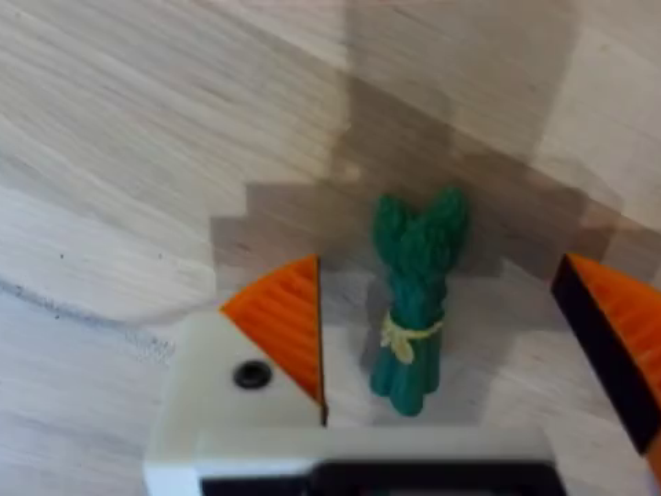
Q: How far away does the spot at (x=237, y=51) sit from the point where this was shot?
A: 161 mm
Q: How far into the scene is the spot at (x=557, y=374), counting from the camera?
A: 236 mm
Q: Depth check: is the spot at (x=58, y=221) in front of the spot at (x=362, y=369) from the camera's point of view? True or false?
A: true
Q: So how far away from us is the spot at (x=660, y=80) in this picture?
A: 166 mm
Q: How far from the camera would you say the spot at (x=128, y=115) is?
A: 171 mm
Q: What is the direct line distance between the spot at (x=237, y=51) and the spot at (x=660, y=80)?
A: 137 mm
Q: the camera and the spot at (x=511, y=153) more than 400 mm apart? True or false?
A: false
